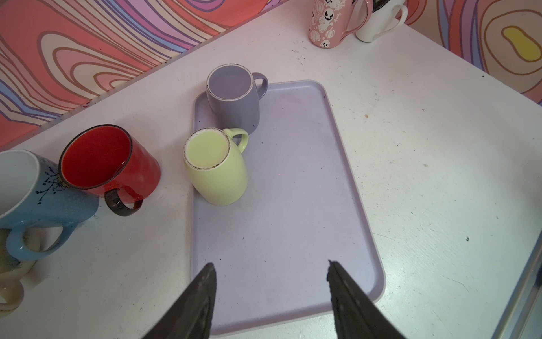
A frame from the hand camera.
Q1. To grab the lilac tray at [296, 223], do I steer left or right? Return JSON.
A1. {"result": "right"}

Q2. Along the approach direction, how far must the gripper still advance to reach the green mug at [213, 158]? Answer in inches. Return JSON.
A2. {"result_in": 5.8}

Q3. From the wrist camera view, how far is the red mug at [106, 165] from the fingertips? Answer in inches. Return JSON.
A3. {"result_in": 13.3}

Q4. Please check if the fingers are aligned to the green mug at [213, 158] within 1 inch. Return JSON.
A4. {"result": false}

